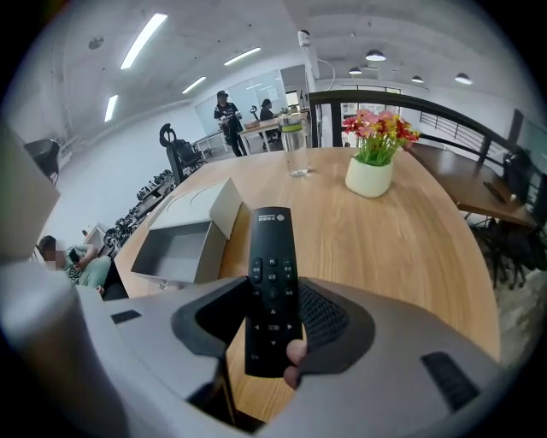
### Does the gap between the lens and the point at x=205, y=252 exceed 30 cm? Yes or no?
No

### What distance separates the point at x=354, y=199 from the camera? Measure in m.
0.274

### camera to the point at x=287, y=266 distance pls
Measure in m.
0.100

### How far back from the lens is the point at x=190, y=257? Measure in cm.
25.4

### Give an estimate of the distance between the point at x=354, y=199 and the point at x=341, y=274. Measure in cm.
18.3

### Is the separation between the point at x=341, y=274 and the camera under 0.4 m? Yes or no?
Yes

